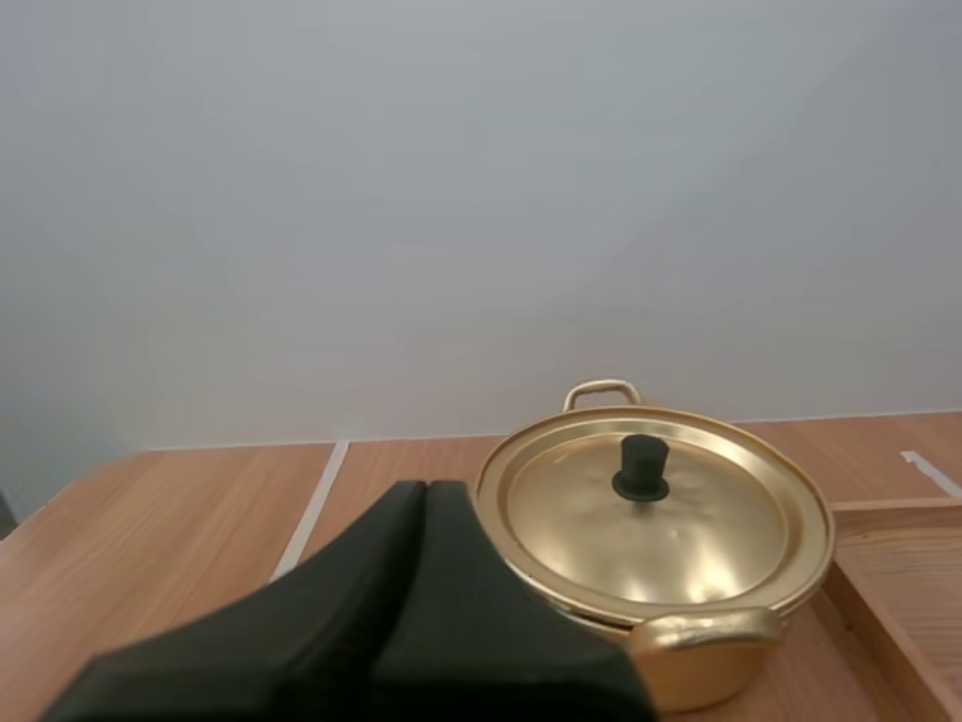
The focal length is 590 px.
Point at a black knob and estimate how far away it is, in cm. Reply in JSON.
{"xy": [639, 482], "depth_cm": 28.1}
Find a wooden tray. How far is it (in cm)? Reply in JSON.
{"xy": [893, 585], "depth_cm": 31.0}
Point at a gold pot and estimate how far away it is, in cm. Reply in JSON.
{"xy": [666, 530], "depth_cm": 26.3}
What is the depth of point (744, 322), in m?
0.472
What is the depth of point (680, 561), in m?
0.248
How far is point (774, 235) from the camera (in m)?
0.446
